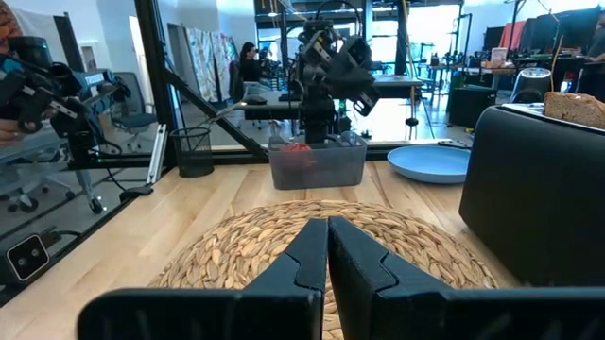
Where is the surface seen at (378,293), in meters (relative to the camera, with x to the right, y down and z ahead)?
(0.015, 0.023, 0.060)

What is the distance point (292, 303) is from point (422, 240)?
0.419 meters

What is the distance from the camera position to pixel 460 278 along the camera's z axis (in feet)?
1.126

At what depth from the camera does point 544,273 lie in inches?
11.45

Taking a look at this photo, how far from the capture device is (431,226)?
44.7cm

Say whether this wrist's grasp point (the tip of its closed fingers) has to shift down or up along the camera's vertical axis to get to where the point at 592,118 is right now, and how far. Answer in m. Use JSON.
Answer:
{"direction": "up", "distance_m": 0.068}

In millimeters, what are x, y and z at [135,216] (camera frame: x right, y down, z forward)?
(-286, 76, 532)

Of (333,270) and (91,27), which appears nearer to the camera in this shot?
(333,270)

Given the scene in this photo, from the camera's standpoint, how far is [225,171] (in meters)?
0.731

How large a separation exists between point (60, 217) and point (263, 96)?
2015 mm

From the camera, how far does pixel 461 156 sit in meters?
0.707

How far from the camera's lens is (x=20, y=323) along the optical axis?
31.2cm

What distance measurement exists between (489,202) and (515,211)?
0.045m

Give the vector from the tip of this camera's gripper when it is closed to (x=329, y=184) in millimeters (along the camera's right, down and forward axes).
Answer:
(48, 4, 503)

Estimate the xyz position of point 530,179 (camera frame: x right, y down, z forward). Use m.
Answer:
(0.234, 0.007, 0.309)

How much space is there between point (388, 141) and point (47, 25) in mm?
4090

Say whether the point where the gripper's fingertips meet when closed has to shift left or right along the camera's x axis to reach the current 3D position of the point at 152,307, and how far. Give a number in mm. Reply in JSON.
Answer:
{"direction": "left", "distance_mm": 28}

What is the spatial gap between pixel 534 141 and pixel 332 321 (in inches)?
10.56

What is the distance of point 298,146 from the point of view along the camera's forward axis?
62.5cm

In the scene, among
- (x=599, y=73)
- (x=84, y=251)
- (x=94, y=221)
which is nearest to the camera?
(x=84, y=251)

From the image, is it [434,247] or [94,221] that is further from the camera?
[94,221]

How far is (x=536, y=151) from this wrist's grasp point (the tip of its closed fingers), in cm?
29.7

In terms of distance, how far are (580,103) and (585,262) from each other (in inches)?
5.58

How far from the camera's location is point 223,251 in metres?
0.393

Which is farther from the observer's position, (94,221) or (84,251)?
(94,221)

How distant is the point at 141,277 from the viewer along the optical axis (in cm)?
37.6

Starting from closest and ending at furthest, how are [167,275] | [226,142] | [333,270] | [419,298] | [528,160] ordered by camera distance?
[419,298] → [333,270] → [528,160] → [167,275] → [226,142]
